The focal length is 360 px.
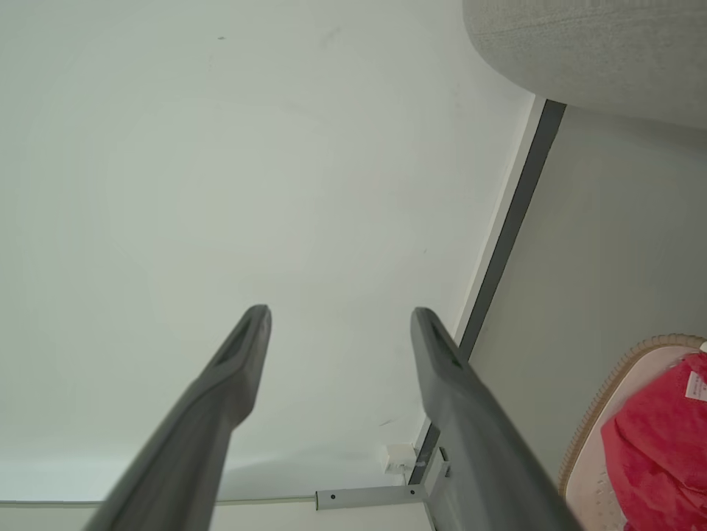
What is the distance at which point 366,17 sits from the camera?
567 millimetres

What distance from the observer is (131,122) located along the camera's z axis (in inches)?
23.07

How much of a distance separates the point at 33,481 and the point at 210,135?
1151mm

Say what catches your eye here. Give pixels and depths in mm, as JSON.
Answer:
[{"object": "seat", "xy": [647, 58], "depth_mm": 200}, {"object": "clothing", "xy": [691, 442], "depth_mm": 317}]

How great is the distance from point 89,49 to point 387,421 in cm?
104.0

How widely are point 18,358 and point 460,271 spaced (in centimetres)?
101.3

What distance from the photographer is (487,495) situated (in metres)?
0.06

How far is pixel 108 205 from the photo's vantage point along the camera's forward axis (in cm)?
64.0

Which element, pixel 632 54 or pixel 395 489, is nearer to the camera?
pixel 632 54

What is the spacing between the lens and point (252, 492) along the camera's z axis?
1089mm

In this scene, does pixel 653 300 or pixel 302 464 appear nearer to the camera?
pixel 653 300

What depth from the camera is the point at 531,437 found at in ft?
2.24

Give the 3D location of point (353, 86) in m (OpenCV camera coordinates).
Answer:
(-0.001, -0.292, 0.609)

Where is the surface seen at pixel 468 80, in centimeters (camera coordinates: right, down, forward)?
(19.3, -31.2, 63.1)

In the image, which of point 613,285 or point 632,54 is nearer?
point 632,54

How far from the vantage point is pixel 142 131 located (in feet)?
1.95

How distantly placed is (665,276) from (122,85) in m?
0.83

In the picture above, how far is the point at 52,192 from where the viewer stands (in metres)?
0.62
